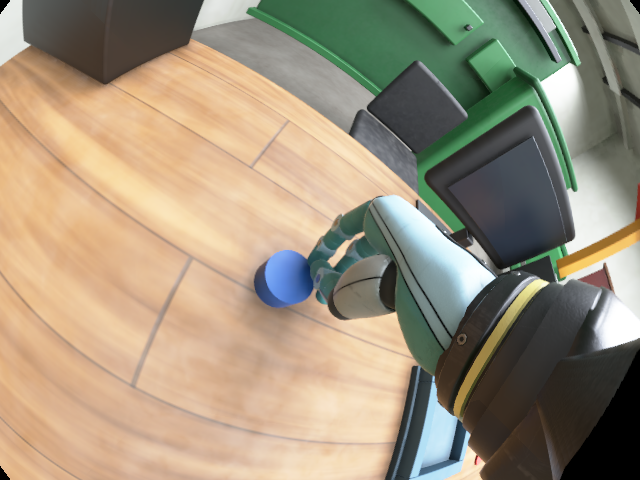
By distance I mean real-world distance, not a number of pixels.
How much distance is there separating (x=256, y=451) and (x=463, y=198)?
0.419m

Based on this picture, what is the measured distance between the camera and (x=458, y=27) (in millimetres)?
1000

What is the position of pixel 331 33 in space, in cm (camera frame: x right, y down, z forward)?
(9.5, -170.3, 142.1)

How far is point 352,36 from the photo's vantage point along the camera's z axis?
1407mm

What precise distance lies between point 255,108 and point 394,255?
0.961 feet

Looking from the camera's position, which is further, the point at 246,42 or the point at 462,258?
the point at 246,42

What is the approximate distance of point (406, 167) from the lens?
4.005 feet

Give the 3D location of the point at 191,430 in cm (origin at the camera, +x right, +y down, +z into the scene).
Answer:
(-10.0, 14.8, 12.2)

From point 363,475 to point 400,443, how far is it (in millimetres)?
62

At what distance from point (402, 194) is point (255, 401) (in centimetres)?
39.0

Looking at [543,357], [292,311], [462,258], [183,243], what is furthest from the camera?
[292,311]

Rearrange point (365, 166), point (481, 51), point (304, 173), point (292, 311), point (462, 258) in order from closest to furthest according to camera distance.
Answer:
point (462, 258) → point (292, 311) → point (304, 173) → point (365, 166) → point (481, 51)

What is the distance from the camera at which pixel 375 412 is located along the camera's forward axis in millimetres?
215

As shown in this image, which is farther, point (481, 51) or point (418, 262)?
point (481, 51)

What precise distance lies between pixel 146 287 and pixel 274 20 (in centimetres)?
223.9

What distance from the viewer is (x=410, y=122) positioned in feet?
3.960

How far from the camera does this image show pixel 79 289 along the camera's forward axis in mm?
112

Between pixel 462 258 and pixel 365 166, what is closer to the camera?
pixel 462 258

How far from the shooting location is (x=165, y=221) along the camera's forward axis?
0.573ft

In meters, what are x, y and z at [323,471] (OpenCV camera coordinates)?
(0.004, 0.232, 0.155)

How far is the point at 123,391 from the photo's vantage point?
105 mm

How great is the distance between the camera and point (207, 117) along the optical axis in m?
0.236

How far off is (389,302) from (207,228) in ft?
0.554
